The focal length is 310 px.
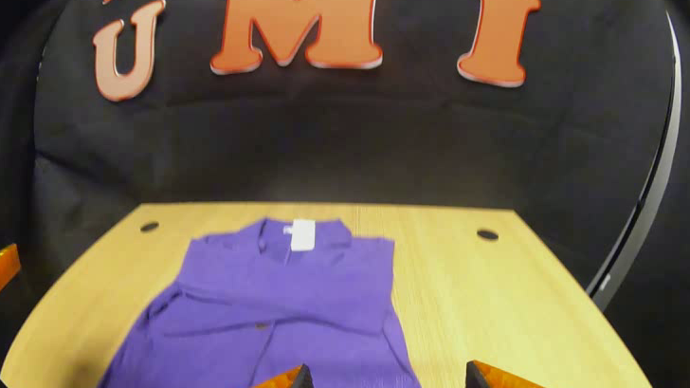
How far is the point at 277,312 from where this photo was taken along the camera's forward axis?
383 mm

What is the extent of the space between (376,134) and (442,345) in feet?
1.623

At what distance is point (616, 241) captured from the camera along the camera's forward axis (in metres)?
0.641

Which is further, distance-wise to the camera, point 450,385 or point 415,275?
point 415,275

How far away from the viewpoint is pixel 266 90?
60.0cm

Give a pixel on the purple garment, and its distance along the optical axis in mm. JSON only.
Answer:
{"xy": [281, 331], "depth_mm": 355}

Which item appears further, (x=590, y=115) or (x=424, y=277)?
(x=590, y=115)

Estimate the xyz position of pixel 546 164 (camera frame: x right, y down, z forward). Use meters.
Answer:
(0.507, -0.108, 0.660)

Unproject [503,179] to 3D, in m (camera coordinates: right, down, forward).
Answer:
(0.401, -0.054, 0.707)

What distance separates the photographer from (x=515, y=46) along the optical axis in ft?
1.634

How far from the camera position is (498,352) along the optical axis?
1.048 ft

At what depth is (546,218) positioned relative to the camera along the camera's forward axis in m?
0.740

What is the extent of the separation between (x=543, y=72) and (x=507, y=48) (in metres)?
0.107

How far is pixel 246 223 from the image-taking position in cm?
69.4

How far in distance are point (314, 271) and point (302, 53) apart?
1.542 feet

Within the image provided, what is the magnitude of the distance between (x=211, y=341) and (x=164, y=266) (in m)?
0.263

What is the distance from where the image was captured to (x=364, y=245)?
0.581 metres

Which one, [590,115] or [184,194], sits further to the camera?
[184,194]
